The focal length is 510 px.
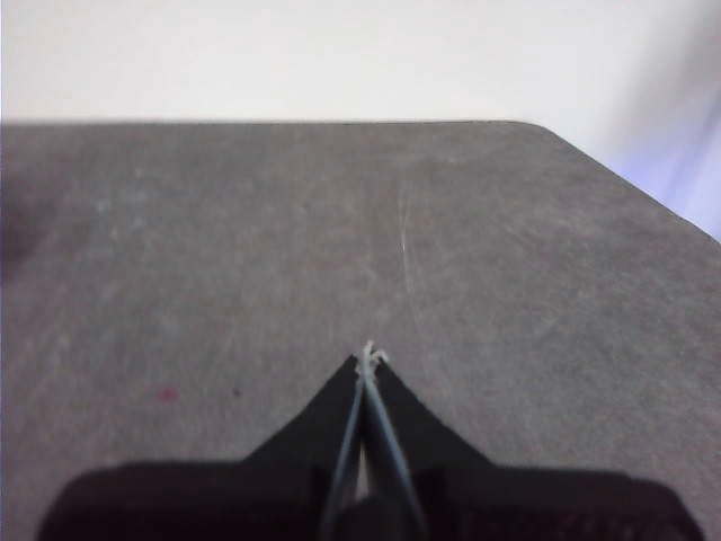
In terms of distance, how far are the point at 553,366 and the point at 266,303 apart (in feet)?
0.649

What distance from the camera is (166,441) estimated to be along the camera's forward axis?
0.848 ft

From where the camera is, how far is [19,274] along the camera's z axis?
1.220ft

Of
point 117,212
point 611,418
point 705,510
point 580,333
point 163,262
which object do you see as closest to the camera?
point 705,510

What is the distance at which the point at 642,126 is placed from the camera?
0.821 m

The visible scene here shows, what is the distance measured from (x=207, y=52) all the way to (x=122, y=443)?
0.546 m

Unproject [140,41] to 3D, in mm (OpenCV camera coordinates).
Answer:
(-284, -283, 633)

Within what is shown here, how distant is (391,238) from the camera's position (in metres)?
0.455

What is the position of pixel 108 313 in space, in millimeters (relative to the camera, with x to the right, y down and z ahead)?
(-174, 30, 340)

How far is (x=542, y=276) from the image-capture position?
41.6 cm

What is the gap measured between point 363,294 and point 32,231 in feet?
0.936

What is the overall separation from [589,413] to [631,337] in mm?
90

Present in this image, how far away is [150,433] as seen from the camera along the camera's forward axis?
0.859 ft

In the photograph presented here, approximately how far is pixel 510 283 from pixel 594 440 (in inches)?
5.90

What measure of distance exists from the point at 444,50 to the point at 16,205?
1.782ft

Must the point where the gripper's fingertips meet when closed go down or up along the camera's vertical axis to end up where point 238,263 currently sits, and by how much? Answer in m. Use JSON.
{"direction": "up", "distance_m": 0.030}

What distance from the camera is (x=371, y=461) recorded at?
11.0cm

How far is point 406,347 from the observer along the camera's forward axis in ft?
1.084

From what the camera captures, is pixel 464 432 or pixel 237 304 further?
pixel 237 304

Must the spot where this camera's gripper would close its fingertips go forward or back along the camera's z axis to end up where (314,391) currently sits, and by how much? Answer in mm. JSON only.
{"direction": "forward", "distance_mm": 160}

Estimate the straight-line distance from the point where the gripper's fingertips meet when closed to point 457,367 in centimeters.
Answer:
19.6

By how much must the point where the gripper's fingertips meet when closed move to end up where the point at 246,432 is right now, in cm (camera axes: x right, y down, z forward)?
(-6.4, 5.9, 13.2)

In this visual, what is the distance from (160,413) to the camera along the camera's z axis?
0.896 ft

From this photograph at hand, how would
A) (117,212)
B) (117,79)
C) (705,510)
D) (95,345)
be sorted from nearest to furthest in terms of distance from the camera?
(705,510)
(95,345)
(117,212)
(117,79)

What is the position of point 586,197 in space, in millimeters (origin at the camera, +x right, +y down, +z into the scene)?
(237, -78, 557)

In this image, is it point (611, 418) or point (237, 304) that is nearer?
point (611, 418)
